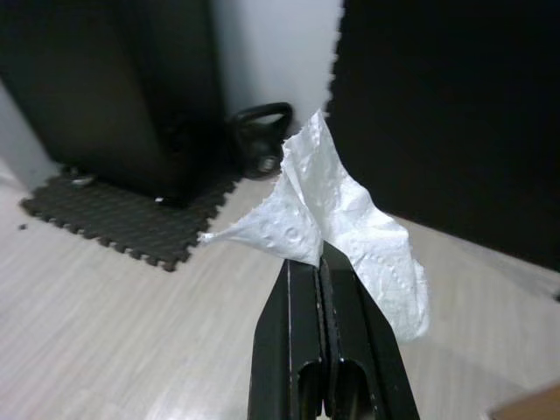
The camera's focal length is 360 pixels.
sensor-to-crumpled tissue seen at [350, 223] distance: 14.2cm
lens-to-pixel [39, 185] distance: 104.2cm
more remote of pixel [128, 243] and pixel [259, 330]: pixel [128, 243]
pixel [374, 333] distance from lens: 7.2cm
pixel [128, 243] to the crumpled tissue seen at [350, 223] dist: 87.6cm
